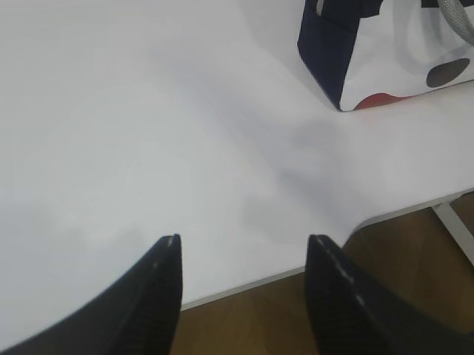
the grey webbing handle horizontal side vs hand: Right.
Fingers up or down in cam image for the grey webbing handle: Up.
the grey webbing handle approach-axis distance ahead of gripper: 25.2 cm.
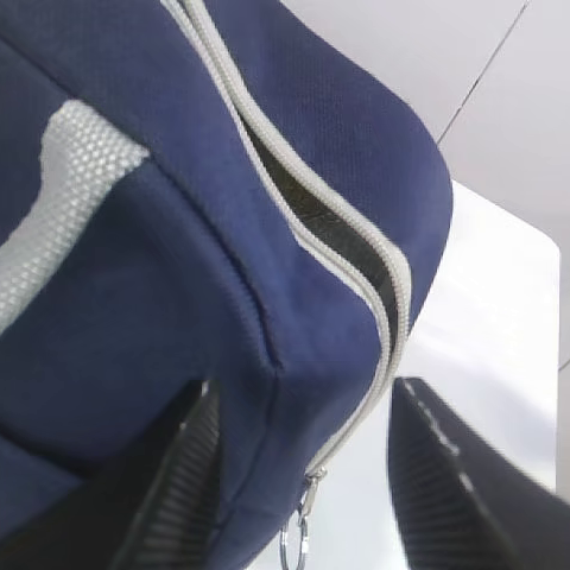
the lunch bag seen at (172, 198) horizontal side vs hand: Left.
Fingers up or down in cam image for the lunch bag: Up.
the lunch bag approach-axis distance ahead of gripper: 2.1 cm.
